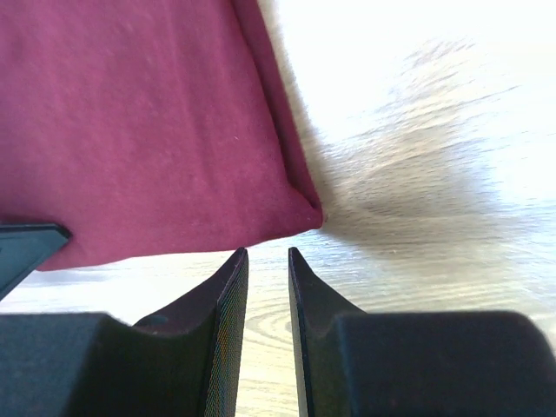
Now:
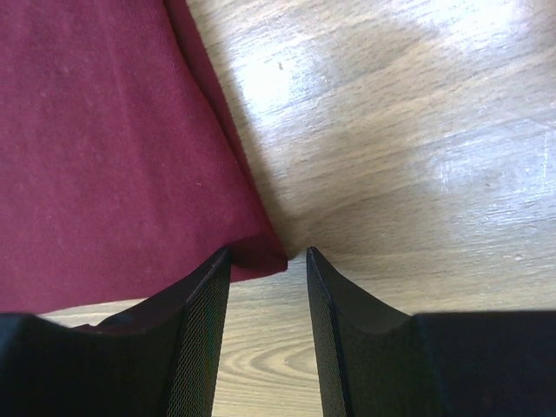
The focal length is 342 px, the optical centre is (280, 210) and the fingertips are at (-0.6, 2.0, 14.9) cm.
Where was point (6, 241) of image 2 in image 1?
[72, 195]
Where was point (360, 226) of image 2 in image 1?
[405, 186]
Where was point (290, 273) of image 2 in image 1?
[331, 234]
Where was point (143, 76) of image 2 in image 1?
[194, 28]
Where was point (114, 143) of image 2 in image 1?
[169, 98]
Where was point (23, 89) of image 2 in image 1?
[90, 46]
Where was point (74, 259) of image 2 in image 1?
[127, 211]
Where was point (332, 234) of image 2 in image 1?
[375, 194]
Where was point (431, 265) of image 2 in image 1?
[480, 230]
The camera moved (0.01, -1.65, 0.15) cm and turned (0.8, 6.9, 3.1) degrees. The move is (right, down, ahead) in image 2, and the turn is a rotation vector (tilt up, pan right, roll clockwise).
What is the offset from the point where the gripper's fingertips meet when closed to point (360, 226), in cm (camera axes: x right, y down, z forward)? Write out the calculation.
Same point in image 1: (405, 186)
Lens distortion: small
Corrected for the turn = (405, 186) rotated by (-0.8, -6.9, -3.1) degrees = (359, 186)
Disparity in y = 186 - 226 = -40 px
Pixels from centre = 186 - 210 = -24 px
Depth = (focal length · move down - pixels from centre · move ahead) / disparity = (342 · (-1.65) - (-24) · 0.15) / (-40) = (-564.3 - (-3.6)) / (-40) = -560.7 / (-40) = 14.0 cm
Right of the camera = (x - centre x) · depth / focal length = (360 - 280) · 14.0 / 342 = 3.3 cm
Down from the camera = (y - centre y) · depth / focal length = (226 - 210) · 14.0 / 342 = 0.7 cm
Offset = (right, down, depth) - fingertips = (3.3, 0.7, 14.0) - (-0.6, 2.0, 14.9) = (3.9, -1.3, -0.9) cm
Is that point where the fingertips would close? maybe
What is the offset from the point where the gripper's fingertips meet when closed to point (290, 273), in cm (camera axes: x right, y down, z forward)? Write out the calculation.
Same point in image 1: (331, 234)
Lens distortion: small
Corrected for the turn = (331, 234) rotated by (-0.8, -6.9, -3.1) degrees = (291, 237)
Disparity in y = 237 - 273 = -36 px
Pixels from centre = 237 - 210 = 27 px
Depth = (focal length · move down - pixels from centre · move ahead) / disparity = (342 · (-1.65) - 27 · 0.15) / (-36) = (-564.3 - 4.05) / (-36) = -568.35 / (-36) = 15.8 cm
Right of the camera = (x - centre x) · depth / focal length = (290 - 280) · 15.8 / 342 = 0.5 cm
Down from the camera = (y - centre y) · depth / focal length = (273 - 210) · 15.8 / 342 = 2.9 cm
Offset = (right, down, depth) - fingertips = (0.5, 2.9, 15.8) - (-0.6, 2.0, 14.9) = (1.1, 0.9, 0.9) cm
Is that point where the fingertips would close? maybe
